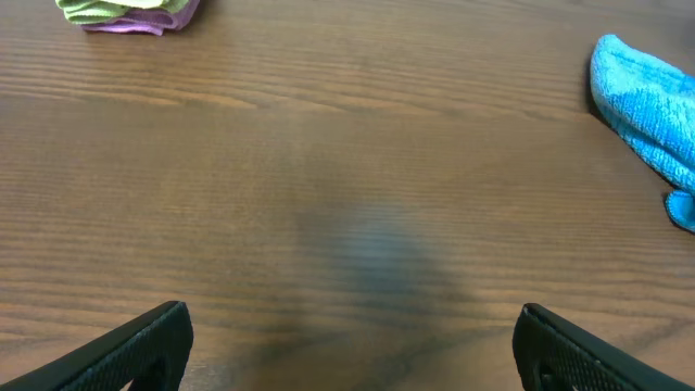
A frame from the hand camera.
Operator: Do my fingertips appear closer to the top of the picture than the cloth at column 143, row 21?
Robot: no
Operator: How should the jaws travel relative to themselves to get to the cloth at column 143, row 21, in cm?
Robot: left 19.1 centimeters, up 7.5 centimeters and forward 28.9 centimeters
